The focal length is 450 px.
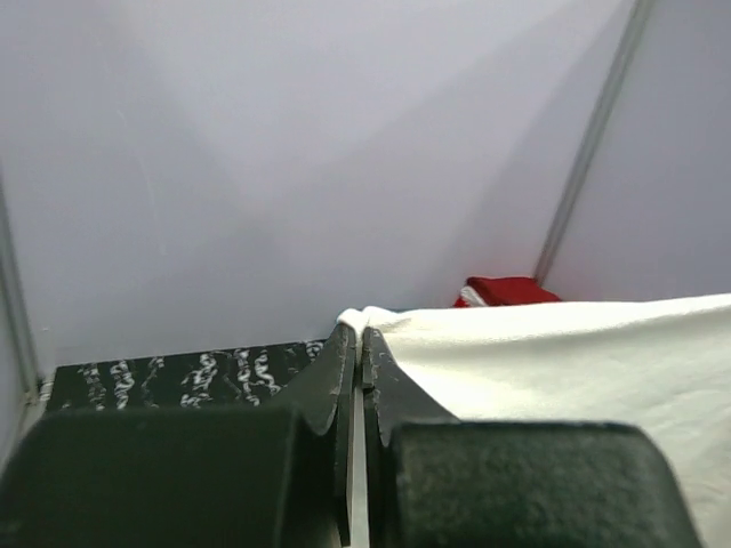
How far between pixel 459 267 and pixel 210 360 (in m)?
0.63

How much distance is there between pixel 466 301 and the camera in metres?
1.15

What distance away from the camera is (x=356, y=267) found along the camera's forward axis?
1.00 metres

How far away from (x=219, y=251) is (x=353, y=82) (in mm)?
398

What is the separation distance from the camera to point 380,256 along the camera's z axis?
1.01 meters

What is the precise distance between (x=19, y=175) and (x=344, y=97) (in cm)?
52.8

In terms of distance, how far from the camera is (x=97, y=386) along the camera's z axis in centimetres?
80.9

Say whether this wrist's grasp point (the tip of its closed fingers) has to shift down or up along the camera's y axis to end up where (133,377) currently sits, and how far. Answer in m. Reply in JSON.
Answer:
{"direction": "down", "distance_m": 0.170}

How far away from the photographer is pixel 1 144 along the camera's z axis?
0.64 metres

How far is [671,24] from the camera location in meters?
0.89

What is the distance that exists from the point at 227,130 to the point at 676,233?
35.96 inches

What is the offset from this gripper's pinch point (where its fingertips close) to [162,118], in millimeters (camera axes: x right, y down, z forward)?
(-322, -273, 550)

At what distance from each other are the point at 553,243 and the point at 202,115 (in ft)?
3.01

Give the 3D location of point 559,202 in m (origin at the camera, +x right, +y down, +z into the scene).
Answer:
(0.501, -0.197, 1.157)

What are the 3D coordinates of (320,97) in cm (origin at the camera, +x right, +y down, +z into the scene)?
(-8.2, -31.8, 78.1)

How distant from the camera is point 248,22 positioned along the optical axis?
67.8 centimetres

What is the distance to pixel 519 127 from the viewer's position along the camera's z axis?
3.234 feet

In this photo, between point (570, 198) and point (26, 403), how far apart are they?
4.086 feet

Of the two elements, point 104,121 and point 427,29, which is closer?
point 104,121

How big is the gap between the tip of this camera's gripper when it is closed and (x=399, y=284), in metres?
0.93

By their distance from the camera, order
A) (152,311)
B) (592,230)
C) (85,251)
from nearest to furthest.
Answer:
(85,251), (152,311), (592,230)

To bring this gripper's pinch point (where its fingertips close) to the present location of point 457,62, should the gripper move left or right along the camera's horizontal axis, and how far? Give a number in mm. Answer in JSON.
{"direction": "right", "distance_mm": 175}

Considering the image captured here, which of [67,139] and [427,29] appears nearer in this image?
[67,139]

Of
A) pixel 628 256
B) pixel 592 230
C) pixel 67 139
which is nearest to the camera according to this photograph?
pixel 67 139

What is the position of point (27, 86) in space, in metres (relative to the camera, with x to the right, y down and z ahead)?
(-0.473, -0.268, 0.614)

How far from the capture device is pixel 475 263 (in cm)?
114.7

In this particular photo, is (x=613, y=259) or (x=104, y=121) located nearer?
(x=104, y=121)
